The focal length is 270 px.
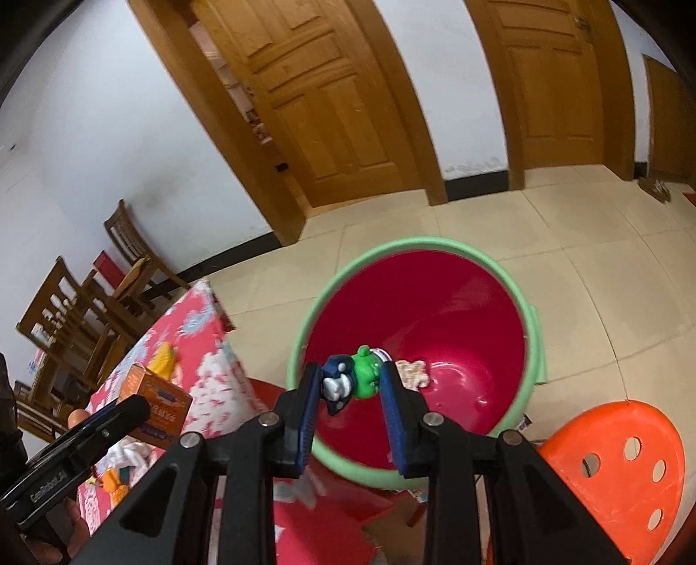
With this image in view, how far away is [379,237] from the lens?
125.8 cm

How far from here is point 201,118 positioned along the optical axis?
93.9cm

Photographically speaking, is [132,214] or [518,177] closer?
[518,177]

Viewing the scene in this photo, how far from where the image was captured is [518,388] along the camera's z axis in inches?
6.49

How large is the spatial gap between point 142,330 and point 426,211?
68.23 inches

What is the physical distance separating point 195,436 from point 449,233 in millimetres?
1183

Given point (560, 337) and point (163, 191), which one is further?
point (163, 191)

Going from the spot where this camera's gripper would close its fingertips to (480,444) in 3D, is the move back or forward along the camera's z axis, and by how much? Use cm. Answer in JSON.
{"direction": "back", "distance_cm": 6.2}

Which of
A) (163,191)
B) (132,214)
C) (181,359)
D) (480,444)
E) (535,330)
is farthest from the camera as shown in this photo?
(132,214)

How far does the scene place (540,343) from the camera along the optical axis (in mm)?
179

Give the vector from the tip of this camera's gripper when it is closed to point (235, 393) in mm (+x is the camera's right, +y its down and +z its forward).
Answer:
(-120, 60, 124)

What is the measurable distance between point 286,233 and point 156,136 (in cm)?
102.0

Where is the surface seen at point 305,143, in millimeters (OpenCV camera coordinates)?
(-251, -940, 1363)

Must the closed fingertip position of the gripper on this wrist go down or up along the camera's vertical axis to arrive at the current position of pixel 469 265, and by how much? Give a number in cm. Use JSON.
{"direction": "up", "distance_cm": 7.5}

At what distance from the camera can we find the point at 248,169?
1189 mm

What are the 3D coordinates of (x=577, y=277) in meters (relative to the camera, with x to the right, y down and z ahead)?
(0.813, -0.090, 0.687)

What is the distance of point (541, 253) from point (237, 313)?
57.23 inches

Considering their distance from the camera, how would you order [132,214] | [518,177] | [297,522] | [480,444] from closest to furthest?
1. [480,444]
2. [297,522]
3. [518,177]
4. [132,214]

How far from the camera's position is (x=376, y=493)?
302mm

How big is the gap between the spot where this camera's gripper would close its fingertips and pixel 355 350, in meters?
0.236

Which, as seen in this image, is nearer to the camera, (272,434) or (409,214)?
(272,434)

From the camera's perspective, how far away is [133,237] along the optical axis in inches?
54.72

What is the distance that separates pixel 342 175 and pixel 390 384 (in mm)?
1598

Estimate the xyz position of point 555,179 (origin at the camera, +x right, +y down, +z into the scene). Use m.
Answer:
(1.129, -0.670, 1.012)

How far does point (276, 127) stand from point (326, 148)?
344 millimetres

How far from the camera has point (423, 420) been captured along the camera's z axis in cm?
7.6

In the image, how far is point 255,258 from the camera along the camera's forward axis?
5.402ft
